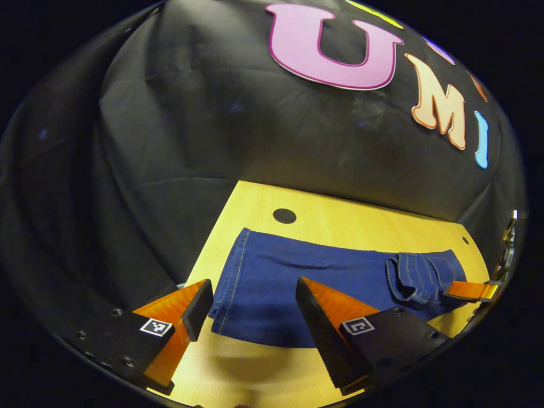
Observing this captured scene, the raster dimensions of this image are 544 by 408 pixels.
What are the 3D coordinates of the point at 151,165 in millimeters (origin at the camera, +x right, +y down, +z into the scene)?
(-245, -93, 305)

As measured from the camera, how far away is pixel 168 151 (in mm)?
288

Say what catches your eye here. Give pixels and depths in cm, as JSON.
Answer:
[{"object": "yellow wooden table", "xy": [347, 219], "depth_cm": 30.9}]

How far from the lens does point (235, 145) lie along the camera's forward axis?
285 mm

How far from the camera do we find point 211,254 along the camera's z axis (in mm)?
189

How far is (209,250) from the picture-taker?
0.194 m

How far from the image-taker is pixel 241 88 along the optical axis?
217 mm

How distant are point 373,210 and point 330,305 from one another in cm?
32.2

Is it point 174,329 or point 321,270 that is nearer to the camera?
point 174,329

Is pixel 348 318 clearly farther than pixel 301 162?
No

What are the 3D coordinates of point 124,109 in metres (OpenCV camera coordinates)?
(-0.277, -0.213, 0.214)

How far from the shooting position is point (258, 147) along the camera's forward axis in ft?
0.937

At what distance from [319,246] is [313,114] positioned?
219 millimetres

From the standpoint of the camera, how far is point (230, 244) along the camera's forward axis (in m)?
0.212

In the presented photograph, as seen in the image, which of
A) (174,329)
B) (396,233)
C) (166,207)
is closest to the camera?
(174,329)

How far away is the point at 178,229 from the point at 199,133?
0.988 feet

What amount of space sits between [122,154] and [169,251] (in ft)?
1.223

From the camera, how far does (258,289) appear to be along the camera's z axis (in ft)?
0.525
